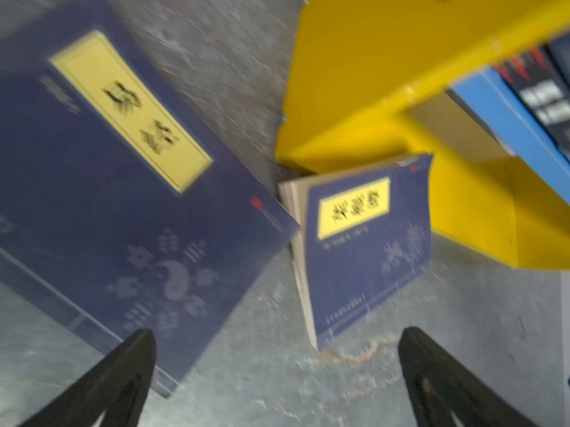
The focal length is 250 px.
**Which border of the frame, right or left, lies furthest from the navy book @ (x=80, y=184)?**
right

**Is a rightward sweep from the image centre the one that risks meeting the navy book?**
no

